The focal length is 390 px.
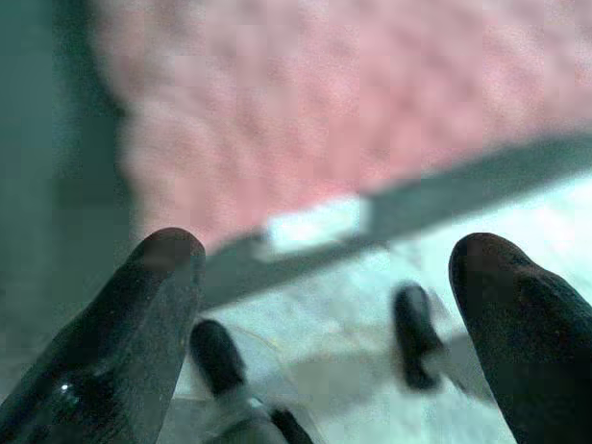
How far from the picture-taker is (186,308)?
8.9cm

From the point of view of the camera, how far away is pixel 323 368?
670mm

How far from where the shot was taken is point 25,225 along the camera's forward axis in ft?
0.58

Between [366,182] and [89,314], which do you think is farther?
[366,182]

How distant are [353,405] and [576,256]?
0.58 m

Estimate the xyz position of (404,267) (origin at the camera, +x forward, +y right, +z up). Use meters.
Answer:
(0.718, 0.201, -0.085)

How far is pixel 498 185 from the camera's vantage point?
0.27 m

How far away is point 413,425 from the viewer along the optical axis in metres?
0.69

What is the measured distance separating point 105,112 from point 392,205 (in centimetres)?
16.0

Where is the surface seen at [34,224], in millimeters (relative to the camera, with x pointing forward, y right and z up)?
(176, -118, -1)

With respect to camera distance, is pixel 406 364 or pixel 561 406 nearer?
pixel 561 406

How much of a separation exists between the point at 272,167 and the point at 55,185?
9.8cm

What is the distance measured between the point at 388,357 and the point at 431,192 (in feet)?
1.74

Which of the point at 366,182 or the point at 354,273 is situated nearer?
the point at 366,182

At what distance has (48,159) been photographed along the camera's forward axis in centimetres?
17.4

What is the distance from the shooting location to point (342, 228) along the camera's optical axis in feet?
0.74

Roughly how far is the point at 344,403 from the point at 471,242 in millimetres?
656

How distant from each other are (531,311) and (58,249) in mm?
188

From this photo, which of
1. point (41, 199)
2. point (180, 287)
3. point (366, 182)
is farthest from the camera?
point (366, 182)

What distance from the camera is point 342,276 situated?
69.1 cm

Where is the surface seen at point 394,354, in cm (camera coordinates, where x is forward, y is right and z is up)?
(69.9, 17.9, -24.0)

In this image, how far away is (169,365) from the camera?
7.9 cm

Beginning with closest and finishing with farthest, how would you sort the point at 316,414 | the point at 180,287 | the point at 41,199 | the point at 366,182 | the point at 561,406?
1. the point at 561,406
2. the point at 180,287
3. the point at 41,199
4. the point at 366,182
5. the point at 316,414
